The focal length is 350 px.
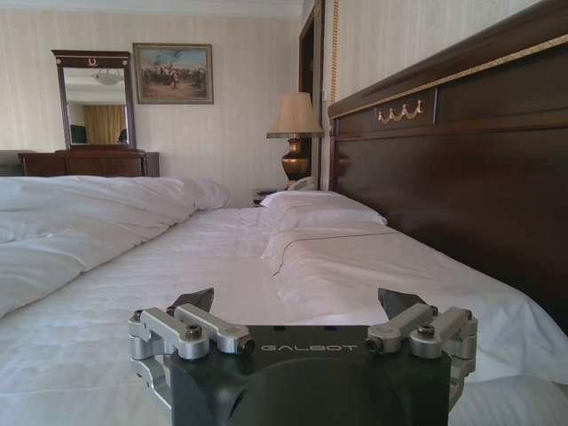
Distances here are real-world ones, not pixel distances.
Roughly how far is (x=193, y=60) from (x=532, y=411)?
3892 mm

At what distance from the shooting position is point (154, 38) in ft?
11.698

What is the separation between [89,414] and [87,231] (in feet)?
2.059

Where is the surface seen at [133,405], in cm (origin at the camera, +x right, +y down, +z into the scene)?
(-20.4, 26.4, 47.9)

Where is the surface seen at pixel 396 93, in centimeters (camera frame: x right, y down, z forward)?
(40.7, -42.8, 121.4)

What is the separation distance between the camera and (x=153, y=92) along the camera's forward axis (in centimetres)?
365.6

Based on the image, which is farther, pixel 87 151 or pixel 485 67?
pixel 87 151

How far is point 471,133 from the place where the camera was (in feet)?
2.779

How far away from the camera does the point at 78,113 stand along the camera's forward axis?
359.1cm

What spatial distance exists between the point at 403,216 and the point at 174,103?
10.347ft

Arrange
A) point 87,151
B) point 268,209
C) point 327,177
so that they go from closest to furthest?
point 268,209, point 327,177, point 87,151

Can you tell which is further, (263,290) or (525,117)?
(263,290)

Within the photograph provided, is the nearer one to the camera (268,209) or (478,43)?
(478,43)

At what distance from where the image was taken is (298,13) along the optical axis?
11.946 feet

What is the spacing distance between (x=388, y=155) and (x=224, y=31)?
9.858 feet

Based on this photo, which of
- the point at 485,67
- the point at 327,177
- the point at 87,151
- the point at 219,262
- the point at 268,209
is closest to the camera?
the point at 485,67

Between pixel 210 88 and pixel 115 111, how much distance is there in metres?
1.022

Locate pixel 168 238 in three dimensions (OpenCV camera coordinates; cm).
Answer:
(-45.5, 9.2, 141.2)

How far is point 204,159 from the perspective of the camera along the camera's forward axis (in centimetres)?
384.6

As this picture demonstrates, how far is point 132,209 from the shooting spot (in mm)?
1203

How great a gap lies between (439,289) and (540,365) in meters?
0.171

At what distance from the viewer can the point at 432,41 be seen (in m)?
1.093

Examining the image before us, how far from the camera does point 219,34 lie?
3.616 m
